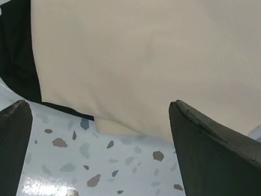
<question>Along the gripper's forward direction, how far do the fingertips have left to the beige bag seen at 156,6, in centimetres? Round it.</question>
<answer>roughly 14 centimetres</answer>
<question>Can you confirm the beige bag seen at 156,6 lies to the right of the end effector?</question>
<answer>yes</answer>
